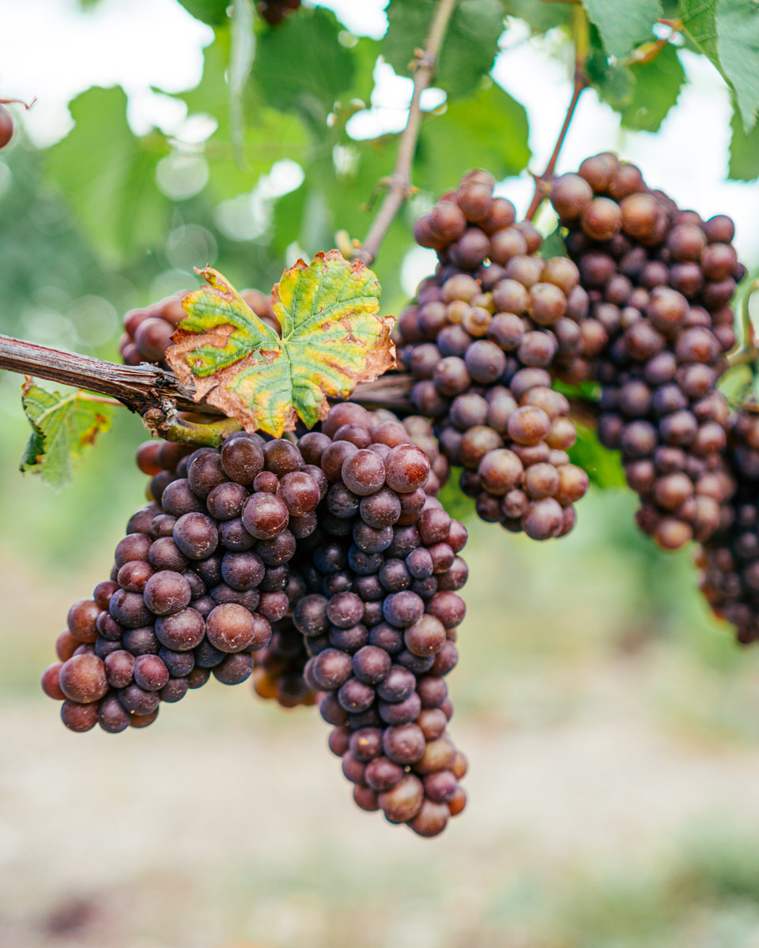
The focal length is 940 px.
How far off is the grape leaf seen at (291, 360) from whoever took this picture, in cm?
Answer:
Roughly 29.9 centimeters.
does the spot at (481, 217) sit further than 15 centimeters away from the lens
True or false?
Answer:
true
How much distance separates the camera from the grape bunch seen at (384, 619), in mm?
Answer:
About 317 millimeters.
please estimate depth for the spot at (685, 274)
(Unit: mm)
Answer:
Roughly 372 millimeters from the viewpoint.
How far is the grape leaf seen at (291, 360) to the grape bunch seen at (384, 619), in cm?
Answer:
I'd say 9.2 centimeters.
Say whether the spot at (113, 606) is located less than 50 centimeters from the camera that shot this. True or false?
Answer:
true
